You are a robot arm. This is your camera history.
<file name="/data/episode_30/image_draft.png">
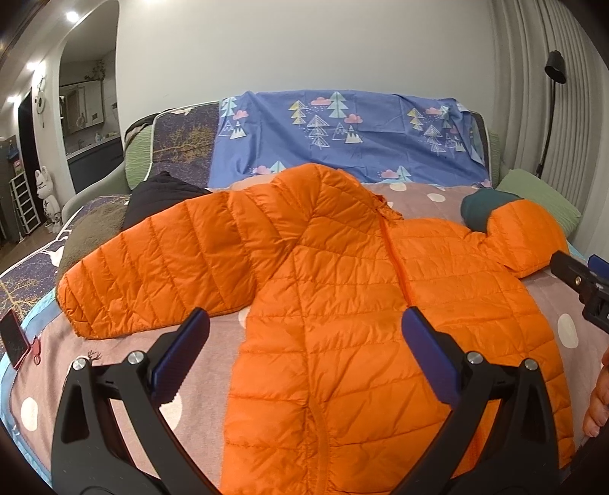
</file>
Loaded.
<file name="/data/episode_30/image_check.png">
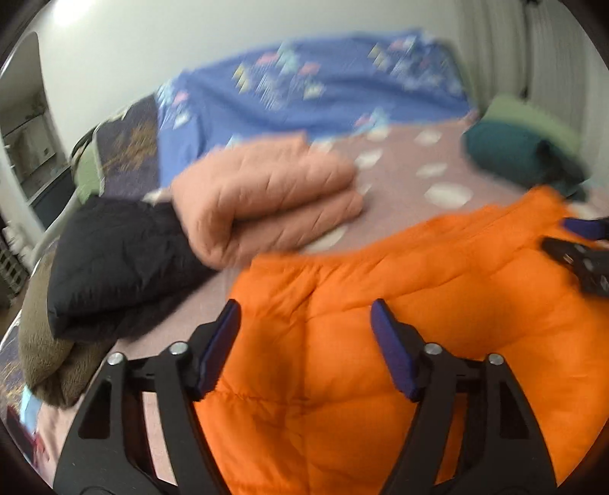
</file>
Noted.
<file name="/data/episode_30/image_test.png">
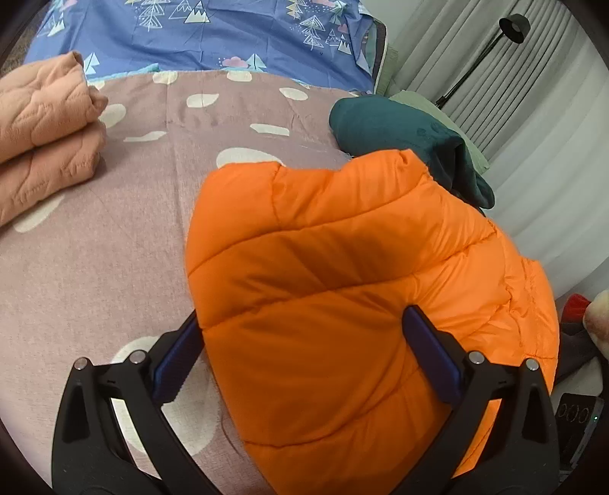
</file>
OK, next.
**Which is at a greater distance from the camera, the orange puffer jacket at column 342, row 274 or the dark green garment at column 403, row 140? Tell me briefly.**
The dark green garment, it's more distant.

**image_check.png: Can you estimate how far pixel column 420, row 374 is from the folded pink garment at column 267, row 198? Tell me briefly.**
My estimate is 21.2 cm.

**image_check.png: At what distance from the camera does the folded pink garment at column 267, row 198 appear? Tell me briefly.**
23.8 cm.

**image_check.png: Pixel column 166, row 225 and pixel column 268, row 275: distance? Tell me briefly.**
Best guess: 19.0 cm.

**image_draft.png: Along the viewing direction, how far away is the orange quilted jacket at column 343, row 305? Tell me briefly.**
It's 27.2 cm away.

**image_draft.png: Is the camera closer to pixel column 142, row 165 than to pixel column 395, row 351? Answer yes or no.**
No.

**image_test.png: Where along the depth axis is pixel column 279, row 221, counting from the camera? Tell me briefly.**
Roughly 8.7 cm.

